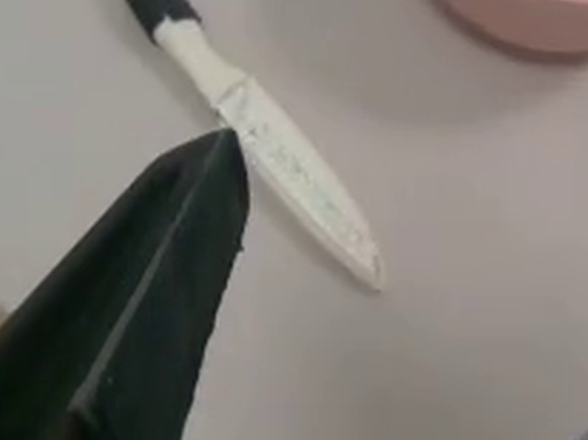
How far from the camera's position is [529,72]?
1.398 feet

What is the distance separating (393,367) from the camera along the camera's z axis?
34.8 cm

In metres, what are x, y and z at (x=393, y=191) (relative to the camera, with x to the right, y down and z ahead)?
(0.042, -0.012, 0.389)

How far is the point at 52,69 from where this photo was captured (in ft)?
1.383

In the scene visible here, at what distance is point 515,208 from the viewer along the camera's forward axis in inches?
15.18

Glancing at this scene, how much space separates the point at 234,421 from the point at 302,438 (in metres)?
0.024

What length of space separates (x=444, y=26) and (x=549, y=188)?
0.101 metres

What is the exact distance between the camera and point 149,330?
0.101 metres

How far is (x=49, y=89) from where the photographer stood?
16.38 inches

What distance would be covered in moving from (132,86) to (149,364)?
0.329 m

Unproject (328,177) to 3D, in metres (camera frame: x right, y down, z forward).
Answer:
(0.015, -0.017, 0.383)

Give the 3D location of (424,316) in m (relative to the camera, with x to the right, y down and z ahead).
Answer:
(0.051, 0.037, 0.359)

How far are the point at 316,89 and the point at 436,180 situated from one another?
69 millimetres

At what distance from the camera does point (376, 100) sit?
415mm

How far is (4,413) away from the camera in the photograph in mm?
90

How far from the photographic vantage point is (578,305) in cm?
36.1

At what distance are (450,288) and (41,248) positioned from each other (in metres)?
0.153

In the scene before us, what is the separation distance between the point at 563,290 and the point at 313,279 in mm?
100
